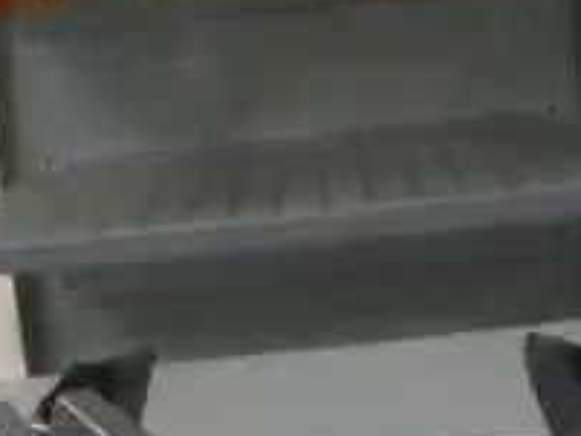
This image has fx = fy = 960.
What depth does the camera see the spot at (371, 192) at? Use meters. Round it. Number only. 1.2
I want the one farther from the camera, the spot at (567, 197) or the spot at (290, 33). spot at (290, 33)
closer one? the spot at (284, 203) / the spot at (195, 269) spot at (284, 203)
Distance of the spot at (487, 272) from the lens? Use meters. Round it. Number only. 1.5
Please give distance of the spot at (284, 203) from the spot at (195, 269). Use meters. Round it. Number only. 0.4
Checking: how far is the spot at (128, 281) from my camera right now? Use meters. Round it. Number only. 1.6
